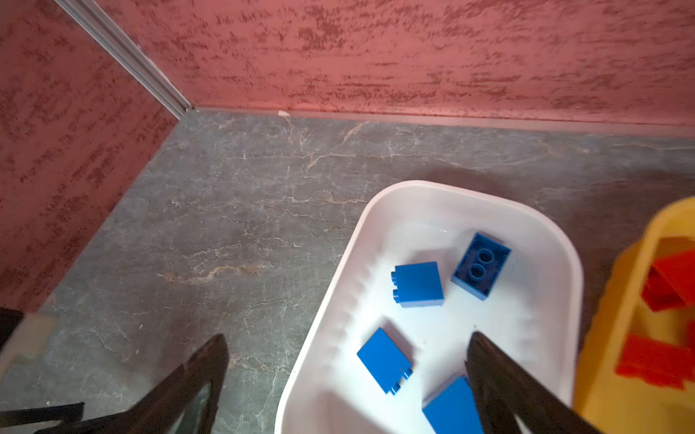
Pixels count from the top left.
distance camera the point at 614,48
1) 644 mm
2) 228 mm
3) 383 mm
2)
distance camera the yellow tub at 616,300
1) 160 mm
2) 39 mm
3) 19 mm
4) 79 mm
1)
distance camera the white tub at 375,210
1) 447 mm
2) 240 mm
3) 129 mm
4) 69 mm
2)
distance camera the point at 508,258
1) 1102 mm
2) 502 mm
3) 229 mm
3)
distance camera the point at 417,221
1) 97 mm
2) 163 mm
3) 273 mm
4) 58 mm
3)
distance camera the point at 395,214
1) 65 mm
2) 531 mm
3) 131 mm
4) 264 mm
4)
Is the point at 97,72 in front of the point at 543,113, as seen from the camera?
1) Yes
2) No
2)
